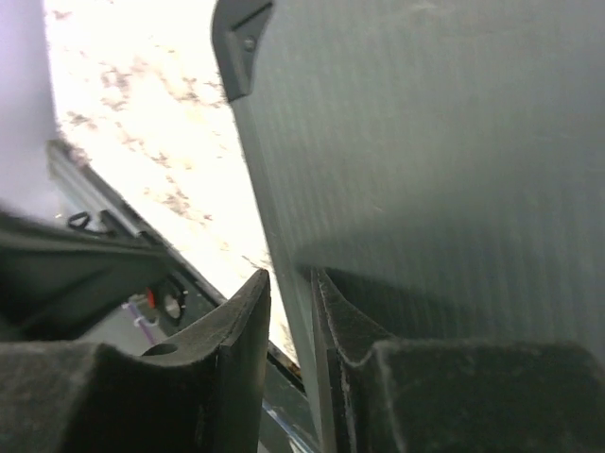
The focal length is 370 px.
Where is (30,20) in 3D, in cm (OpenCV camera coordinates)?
(-37.7, -28.7, 50.2)

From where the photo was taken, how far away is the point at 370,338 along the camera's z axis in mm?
79

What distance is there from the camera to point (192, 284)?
436mm

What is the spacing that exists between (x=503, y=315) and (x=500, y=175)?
4.1 cm

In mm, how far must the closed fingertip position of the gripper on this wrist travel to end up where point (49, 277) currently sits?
123

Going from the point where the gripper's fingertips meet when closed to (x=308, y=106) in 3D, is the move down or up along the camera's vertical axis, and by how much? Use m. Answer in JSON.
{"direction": "up", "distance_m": 0.063}

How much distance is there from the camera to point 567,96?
0.083 metres

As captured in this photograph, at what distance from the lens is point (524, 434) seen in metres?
0.029

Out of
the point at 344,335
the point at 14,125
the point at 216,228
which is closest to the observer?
the point at 344,335

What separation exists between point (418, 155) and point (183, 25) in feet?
0.935

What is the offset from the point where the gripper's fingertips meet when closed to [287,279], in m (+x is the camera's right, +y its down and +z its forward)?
(-0.002, 0.003, 0.017)

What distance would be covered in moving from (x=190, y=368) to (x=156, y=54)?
1.194 ft

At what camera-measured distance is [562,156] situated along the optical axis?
0.283 feet

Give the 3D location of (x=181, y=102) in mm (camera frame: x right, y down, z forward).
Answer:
(-115, -118, 343)

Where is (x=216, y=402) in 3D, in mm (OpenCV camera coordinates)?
(-19, 36, 77)

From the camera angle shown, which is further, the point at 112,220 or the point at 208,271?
the point at 112,220

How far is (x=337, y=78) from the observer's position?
4.71 inches

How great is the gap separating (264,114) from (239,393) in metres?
0.100

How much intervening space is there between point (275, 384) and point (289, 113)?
1.047 feet

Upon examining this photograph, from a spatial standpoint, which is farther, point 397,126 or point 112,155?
point 112,155

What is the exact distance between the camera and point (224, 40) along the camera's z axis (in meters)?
0.146

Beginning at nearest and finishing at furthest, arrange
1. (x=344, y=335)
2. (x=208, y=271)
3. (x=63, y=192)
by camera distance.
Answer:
(x=344, y=335) → (x=208, y=271) → (x=63, y=192)

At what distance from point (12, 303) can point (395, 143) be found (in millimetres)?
189

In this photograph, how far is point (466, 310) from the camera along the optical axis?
0.113 metres

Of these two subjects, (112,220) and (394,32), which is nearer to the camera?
(394,32)

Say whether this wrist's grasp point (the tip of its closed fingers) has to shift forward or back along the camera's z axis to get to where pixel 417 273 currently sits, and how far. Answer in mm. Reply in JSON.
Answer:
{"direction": "back", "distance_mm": 28}

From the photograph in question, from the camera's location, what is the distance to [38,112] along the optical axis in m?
0.569
